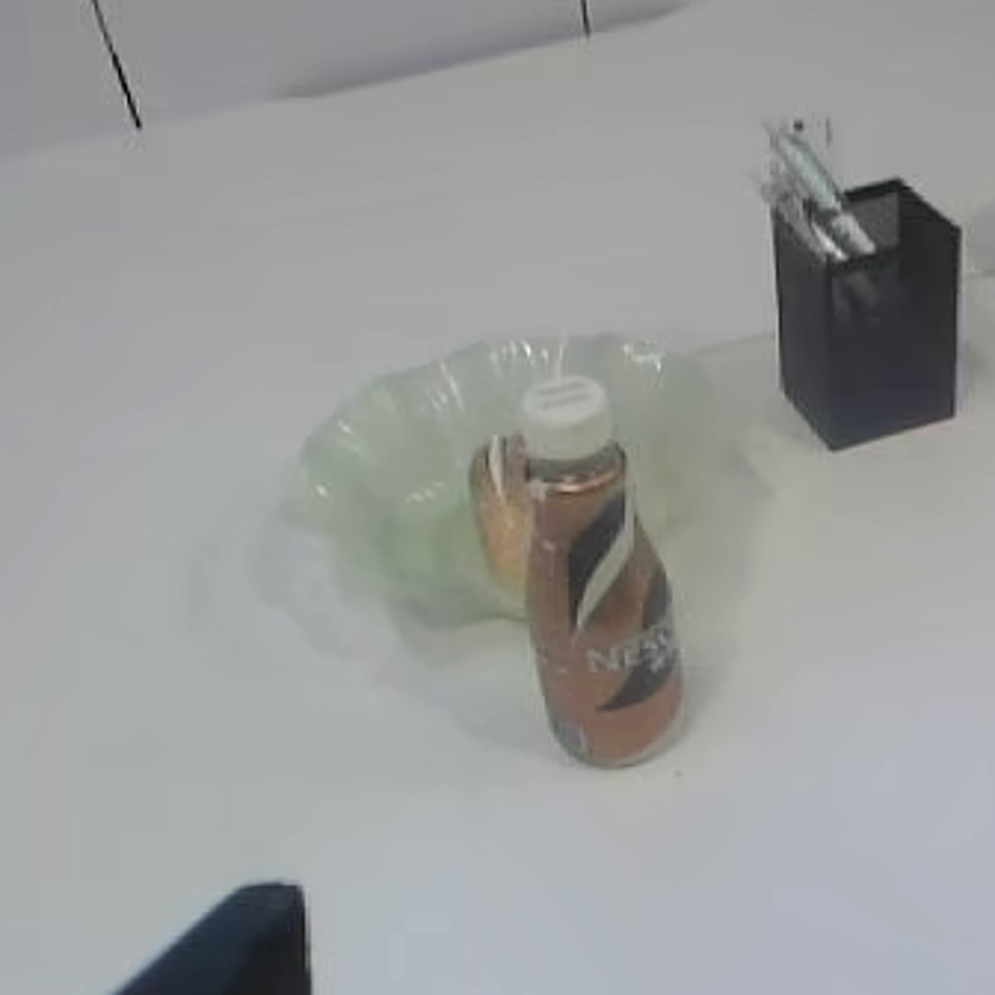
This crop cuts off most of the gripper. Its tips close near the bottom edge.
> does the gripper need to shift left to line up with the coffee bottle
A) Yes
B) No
A
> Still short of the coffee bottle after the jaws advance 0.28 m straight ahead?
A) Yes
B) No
A
